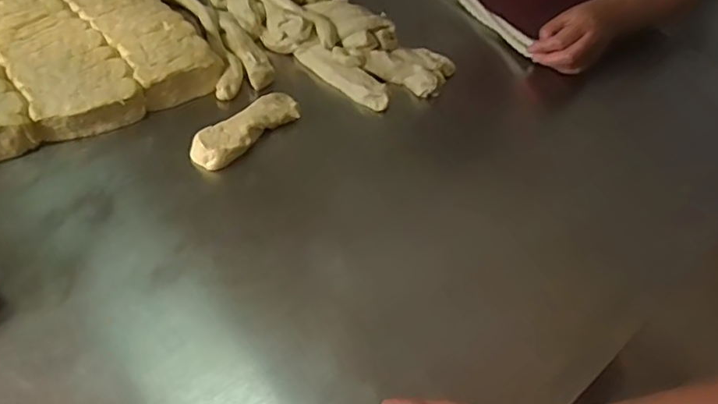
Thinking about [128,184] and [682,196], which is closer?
[128,184]

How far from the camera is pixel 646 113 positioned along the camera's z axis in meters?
1.20

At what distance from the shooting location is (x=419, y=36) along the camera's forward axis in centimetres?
100.0

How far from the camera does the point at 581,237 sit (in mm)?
1401

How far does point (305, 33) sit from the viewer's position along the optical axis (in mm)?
767

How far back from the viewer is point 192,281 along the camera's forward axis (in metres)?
0.54

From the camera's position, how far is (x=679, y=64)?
3.568ft

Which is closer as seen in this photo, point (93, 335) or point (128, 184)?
point (93, 335)

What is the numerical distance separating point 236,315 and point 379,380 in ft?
0.49

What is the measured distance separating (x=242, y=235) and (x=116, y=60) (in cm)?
27.6

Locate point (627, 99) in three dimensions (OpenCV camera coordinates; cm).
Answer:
(54.6, -20.8, 120.8)

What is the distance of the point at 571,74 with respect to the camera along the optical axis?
792mm

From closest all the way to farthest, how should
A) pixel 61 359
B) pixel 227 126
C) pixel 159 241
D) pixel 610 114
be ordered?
pixel 61 359 → pixel 159 241 → pixel 227 126 → pixel 610 114

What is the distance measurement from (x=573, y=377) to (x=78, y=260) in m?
1.28

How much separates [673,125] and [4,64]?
117.2cm

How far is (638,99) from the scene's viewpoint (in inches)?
47.01

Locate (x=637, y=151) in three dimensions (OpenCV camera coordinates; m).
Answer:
(0.596, -0.106, 1.269)

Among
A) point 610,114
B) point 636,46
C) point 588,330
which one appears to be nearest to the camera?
point 636,46

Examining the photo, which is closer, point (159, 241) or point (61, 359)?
point (61, 359)

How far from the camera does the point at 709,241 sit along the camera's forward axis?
127.5 centimetres

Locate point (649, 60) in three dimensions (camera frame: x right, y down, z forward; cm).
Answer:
(54.2, -26.3, 111.4)

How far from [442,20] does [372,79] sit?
25.8 cm

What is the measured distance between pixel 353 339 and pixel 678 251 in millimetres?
1052
